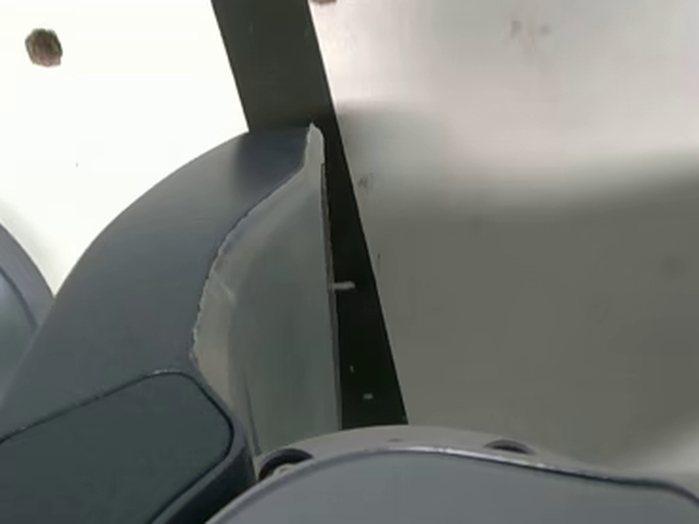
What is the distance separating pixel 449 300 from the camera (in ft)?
0.595

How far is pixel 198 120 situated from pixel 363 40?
4.1cm

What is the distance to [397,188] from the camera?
0.550ft

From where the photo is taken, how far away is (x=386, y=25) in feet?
0.489

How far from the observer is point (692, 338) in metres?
0.181

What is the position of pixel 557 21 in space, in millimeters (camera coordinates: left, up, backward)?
(-41, 48, -146)

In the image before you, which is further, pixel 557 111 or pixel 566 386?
pixel 566 386

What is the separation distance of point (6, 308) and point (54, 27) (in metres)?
0.071

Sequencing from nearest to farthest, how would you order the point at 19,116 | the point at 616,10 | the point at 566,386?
the point at 616,10 < the point at 19,116 < the point at 566,386

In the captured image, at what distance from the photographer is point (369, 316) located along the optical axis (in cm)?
18.5

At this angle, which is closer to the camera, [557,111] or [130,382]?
[130,382]

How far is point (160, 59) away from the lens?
0.157 metres

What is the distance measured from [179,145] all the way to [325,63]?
39mm

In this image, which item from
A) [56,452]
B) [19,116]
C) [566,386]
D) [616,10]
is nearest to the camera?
[56,452]

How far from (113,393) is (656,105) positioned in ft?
0.414

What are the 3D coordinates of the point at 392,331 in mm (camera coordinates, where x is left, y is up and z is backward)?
(-10, -17, -187)

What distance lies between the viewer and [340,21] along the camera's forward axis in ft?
0.490

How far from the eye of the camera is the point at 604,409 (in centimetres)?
19.4

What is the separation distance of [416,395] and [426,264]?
3.9 cm

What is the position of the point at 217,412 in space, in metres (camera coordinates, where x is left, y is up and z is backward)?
(0.012, -0.014, -0.070)

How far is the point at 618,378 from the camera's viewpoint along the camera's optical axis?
0.619 ft

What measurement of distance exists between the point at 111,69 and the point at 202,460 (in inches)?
4.60

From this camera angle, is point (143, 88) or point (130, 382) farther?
point (143, 88)
